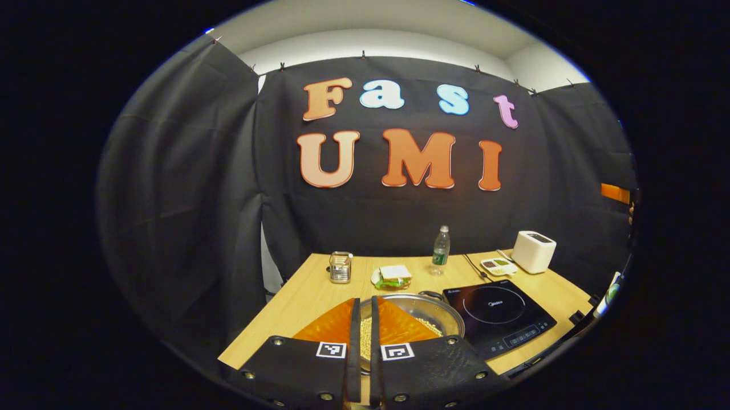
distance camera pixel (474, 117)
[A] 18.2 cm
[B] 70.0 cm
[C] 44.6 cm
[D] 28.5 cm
B
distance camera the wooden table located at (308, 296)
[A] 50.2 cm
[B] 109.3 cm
A
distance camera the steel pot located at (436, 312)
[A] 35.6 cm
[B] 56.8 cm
A
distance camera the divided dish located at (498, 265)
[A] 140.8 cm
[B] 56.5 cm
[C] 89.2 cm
B
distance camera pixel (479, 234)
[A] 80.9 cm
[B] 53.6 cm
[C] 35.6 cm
A
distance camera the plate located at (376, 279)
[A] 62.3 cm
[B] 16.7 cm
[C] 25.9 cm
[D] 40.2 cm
A
